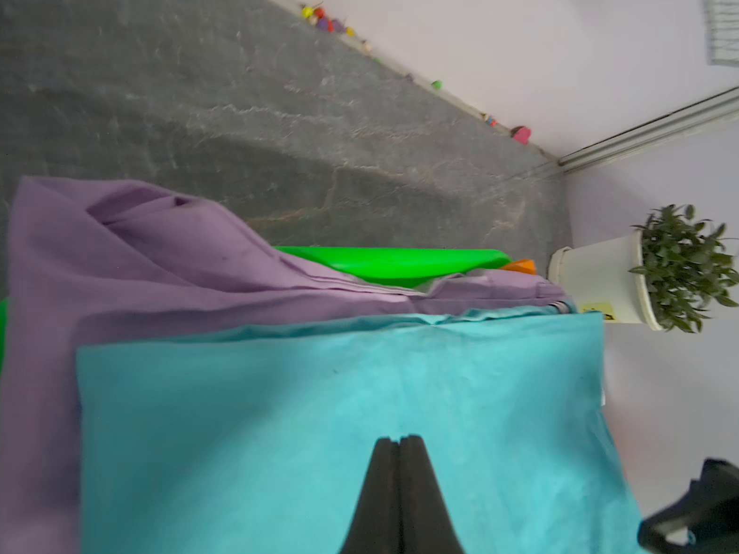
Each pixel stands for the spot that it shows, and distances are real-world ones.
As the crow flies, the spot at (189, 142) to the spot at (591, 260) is 57.9cm.
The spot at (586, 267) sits 51.4cm from the camera.
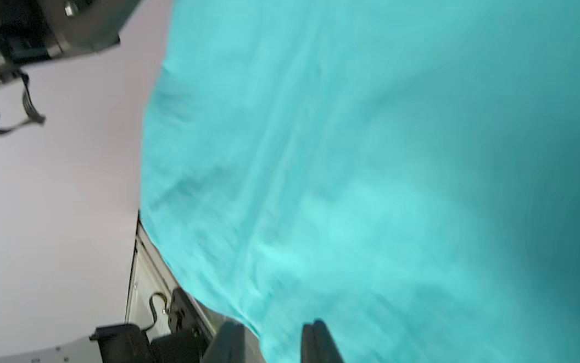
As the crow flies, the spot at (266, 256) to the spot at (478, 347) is 9.7cm.
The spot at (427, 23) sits 12.6cm from the camera.
